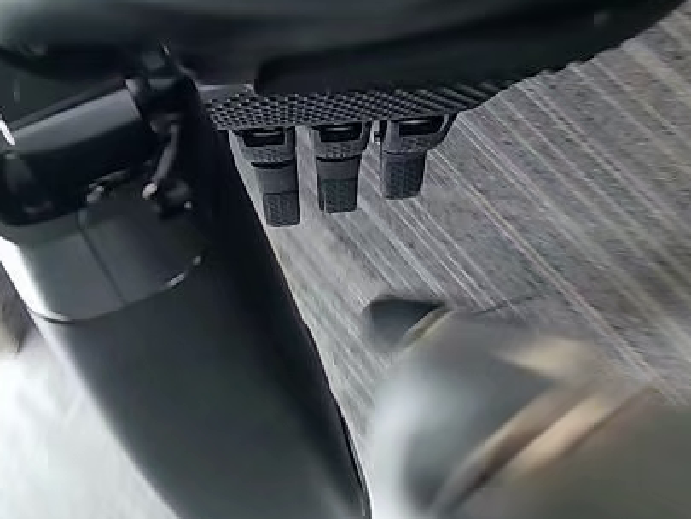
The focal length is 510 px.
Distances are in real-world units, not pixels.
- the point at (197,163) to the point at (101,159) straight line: 1.4 cm
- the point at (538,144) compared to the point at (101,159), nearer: the point at (101,159)
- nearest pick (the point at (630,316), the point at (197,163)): the point at (197,163)
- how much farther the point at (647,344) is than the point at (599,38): 53.1 cm
